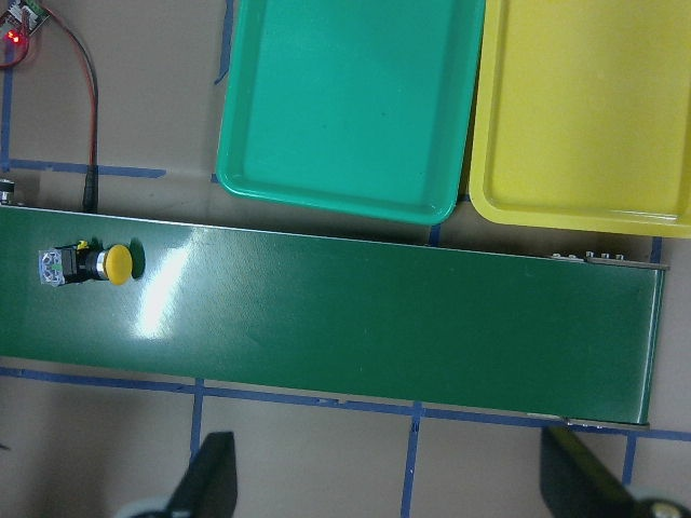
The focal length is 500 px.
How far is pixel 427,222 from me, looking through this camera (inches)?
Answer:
~20.6 inches
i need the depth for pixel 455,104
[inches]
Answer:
~20.7 inches
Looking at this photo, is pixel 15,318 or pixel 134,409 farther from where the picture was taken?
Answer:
pixel 134,409
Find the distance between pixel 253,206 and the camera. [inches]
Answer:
~21.8 inches
